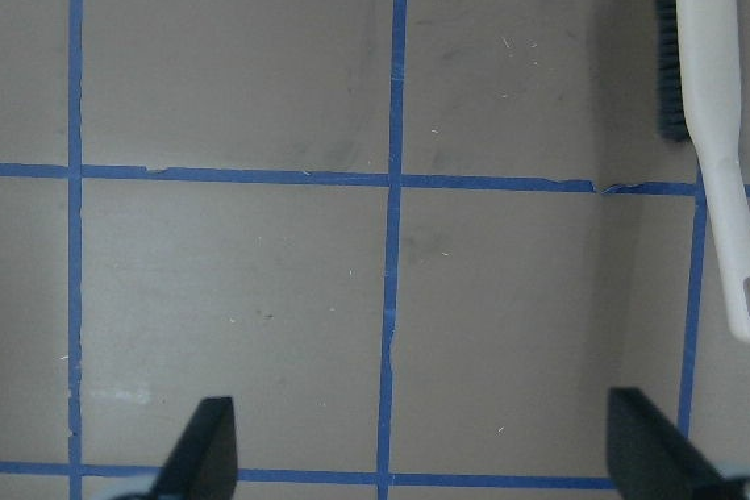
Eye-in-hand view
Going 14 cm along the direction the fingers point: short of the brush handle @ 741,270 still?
Yes
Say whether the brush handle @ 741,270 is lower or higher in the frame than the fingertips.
The brush handle @ 741,270 is higher in the frame.
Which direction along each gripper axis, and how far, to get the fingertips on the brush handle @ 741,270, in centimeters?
Move the gripper 22.5 cm right, 2.1 cm down and 23.4 cm forward.
